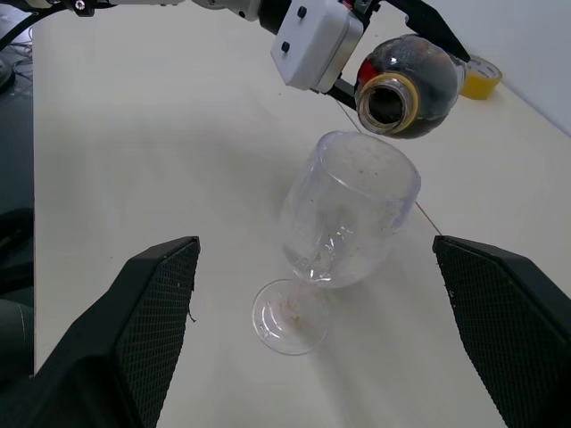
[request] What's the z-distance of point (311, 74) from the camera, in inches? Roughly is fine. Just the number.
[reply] 8
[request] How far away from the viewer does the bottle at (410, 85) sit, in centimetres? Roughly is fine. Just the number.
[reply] 18
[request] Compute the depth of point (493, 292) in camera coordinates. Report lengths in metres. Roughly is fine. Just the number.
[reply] 0.08
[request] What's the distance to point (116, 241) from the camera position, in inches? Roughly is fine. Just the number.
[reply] 13
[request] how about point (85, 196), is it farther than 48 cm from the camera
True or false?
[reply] False.
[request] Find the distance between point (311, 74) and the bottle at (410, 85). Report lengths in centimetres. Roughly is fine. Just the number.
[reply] 5
